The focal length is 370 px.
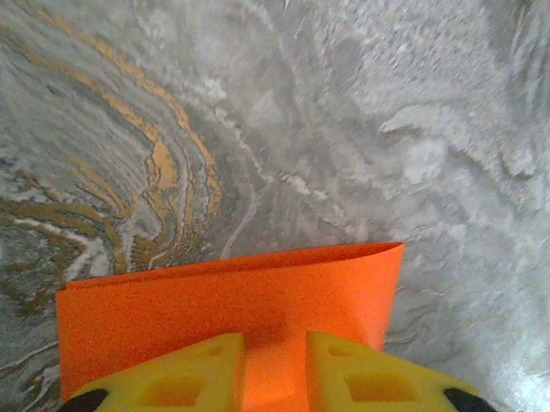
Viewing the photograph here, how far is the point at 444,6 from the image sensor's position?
11.9cm

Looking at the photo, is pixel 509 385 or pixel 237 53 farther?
pixel 509 385

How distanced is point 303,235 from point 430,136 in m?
0.061

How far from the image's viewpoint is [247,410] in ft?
0.333

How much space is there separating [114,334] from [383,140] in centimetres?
9.0

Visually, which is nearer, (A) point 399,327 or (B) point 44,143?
(B) point 44,143

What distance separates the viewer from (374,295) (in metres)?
0.121

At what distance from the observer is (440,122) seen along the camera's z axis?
0.130 meters

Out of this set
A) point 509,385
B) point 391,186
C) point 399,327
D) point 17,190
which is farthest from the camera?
point 509,385

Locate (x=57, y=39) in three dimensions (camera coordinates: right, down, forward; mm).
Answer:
(-36, -28, 62)

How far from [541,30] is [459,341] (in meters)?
0.142

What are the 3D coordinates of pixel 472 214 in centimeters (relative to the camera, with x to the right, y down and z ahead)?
(8.3, 0.3, 15.8)

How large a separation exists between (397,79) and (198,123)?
0.218 ft

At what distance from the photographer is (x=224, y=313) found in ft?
0.295

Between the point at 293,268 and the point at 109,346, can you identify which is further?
the point at 293,268

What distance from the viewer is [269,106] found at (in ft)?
0.290

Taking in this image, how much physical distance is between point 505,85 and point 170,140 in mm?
142

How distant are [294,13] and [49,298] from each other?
8.0 centimetres

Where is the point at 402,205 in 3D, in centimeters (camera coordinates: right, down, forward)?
(4.3, 0.0, 12.8)

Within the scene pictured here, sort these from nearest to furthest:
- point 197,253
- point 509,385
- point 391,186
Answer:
point 197,253
point 391,186
point 509,385

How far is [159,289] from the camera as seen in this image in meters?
0.079

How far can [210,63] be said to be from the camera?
7.8 cm

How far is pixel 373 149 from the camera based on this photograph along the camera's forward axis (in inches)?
4.45
